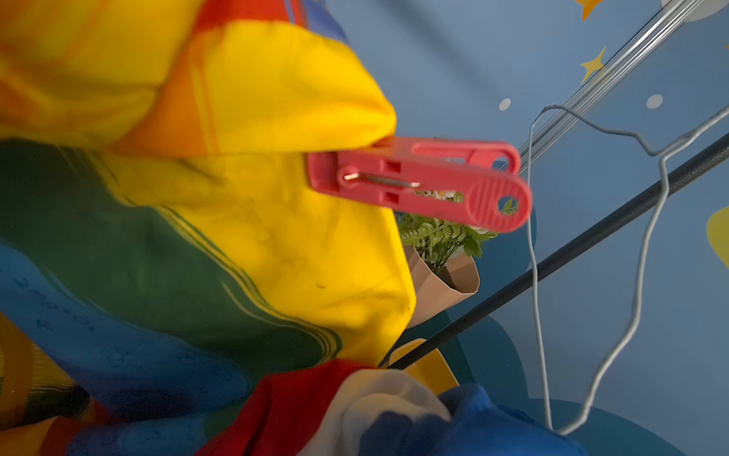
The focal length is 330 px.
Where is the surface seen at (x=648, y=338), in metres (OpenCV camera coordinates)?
(0.515, 0.187, 0.547)

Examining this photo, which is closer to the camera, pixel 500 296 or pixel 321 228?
pixel 321 228

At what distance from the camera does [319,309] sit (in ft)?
0.362

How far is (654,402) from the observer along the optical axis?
1.714 feet

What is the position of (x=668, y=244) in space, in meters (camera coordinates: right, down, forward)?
(0.541, 0.027, 0.556)

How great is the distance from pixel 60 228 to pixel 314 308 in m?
0.080

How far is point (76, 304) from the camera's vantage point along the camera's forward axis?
0.125 m

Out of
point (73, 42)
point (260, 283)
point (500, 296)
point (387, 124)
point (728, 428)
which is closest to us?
point (73, 42)

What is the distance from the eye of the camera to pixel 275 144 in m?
0.074

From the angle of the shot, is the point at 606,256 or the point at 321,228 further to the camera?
the point at 606,256

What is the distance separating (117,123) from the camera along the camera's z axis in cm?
6.9

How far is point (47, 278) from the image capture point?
0.118 metres

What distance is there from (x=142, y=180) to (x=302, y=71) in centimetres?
5.4

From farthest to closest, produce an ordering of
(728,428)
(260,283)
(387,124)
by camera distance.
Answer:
(728,428), (260,283), (387,124)

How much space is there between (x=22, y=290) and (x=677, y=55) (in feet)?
2.964

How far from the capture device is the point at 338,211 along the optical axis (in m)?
0.096

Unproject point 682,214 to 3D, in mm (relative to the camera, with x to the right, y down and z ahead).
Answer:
(557, -22, 551)

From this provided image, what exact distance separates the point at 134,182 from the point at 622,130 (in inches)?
32.19

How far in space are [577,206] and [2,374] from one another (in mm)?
891

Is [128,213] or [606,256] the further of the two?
[606,256]

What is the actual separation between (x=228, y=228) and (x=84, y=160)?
0.037m

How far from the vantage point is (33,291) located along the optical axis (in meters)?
0.122

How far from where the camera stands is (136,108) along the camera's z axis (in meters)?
0.067
